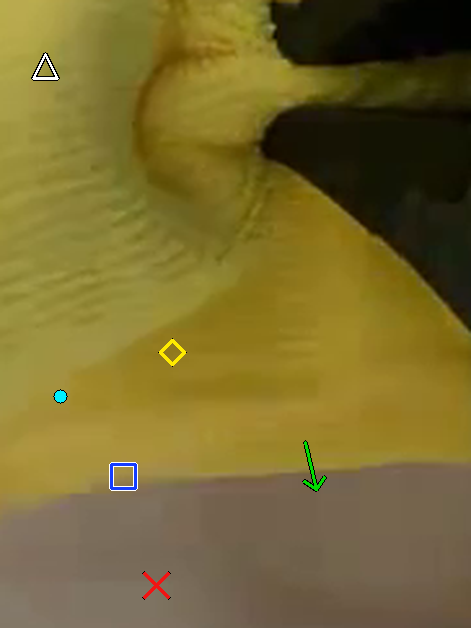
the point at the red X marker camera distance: 130 millimetres.
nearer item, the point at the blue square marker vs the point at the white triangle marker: The point at the white triangle marker.
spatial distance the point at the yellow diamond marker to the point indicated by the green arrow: 34 millimetres.
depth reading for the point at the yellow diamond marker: 108 millimetres.
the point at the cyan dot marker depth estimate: 108 millimetres.
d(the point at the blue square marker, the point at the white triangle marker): 54 millimetres.
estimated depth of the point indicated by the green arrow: 128 millimetres.
